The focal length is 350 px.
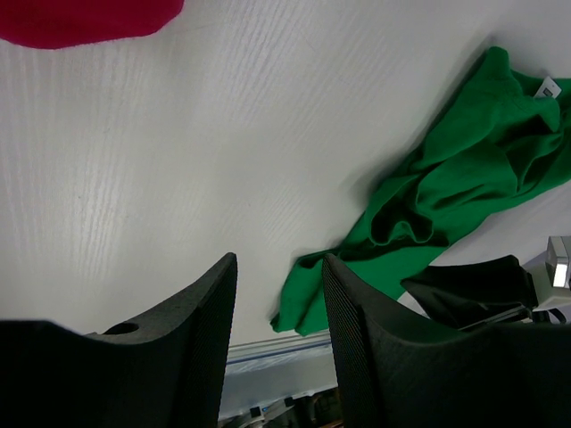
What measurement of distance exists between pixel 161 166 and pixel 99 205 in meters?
0.047

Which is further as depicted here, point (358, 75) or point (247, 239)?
point (247, 239)

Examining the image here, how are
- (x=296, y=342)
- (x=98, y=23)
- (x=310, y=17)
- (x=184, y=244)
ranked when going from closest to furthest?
(x=98, y=23) < (x=310, y=17) < (x=184, y=244) < (x=296, y=342)

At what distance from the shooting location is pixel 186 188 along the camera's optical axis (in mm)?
220

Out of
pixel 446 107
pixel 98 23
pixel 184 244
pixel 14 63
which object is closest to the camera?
pixel 98 23

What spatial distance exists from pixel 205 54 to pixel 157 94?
30 millimetres

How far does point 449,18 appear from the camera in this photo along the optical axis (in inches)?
7.24

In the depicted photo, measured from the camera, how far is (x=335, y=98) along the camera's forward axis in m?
0.202

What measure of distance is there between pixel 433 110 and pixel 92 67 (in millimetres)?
203

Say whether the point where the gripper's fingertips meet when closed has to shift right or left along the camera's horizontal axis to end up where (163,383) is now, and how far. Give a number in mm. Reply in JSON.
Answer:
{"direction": "left", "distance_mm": 17}

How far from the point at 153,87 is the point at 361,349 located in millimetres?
146

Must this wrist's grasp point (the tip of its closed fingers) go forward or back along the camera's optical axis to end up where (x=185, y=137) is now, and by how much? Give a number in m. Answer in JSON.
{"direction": "forward", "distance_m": 0.040}

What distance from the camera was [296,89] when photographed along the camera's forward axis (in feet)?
0.618

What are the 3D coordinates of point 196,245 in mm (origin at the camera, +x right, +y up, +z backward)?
(-70, -23, -273)

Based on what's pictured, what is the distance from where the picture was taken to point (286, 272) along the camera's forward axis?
1.195 feet

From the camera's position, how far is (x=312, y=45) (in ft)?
0.560

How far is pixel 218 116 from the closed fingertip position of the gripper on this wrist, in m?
0.086

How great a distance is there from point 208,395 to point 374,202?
0.215m

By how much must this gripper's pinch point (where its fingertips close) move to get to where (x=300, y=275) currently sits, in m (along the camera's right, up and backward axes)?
(0.017, -0.042, -0.207)

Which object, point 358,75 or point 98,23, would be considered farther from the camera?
point 358,75

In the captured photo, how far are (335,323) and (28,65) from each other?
15.3cm

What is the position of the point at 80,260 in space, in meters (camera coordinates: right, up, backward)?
(-0.143, -0.031, -0.242)

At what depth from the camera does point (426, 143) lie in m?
0.252

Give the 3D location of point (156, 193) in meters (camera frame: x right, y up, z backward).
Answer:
(-0.080, 0.014, -0.215)

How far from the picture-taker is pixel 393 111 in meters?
0.225

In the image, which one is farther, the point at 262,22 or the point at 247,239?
the point at 247,239

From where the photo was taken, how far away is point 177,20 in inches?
5.61
